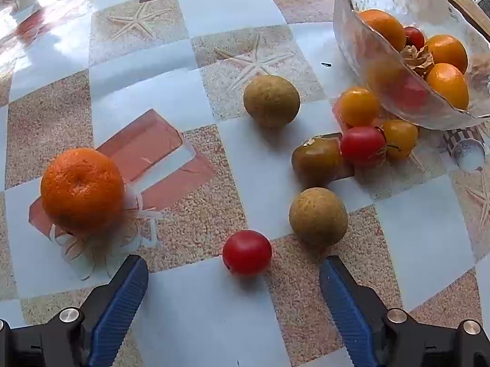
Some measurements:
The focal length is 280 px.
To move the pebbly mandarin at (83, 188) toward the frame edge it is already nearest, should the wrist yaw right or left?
right
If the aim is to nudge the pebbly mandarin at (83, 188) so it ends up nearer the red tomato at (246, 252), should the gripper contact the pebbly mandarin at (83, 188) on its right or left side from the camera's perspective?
left
